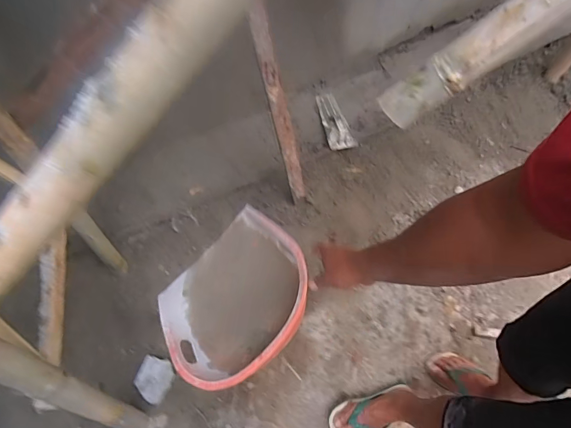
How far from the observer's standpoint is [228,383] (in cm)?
79.3

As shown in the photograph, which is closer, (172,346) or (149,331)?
(172,346)

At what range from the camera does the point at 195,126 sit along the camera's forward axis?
142.1 cm

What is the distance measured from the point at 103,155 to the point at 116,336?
1064mm

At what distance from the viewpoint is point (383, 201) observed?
4.595 feet

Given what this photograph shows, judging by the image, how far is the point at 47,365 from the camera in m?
0.704

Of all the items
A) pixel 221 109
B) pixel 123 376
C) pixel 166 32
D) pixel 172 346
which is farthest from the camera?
pixel 221 109

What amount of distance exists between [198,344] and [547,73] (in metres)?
1.700

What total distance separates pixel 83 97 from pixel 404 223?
1230 millimetres

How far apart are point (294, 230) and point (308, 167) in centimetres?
25.7

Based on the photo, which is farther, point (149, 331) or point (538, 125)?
point (538, 125)

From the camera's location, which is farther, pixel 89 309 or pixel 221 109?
pixel 221 109

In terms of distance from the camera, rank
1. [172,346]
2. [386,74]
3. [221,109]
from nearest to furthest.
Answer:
[172,346] → [221,109] → [386,74]

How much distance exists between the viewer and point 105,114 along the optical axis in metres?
0.292

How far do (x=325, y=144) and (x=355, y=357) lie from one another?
0.783 m

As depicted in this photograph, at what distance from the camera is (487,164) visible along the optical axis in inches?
58.28

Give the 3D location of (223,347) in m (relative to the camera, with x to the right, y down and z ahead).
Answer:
(-0.164, 0.350, 0.959)

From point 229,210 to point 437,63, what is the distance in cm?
102.5

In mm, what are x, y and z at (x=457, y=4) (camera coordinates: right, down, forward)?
(730, -890, 1589)

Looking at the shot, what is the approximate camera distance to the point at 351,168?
1447mm

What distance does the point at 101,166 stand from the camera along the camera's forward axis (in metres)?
0.320

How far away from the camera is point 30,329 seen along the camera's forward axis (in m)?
0.991

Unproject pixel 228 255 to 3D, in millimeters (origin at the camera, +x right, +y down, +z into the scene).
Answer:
(-167, 119, 1067)
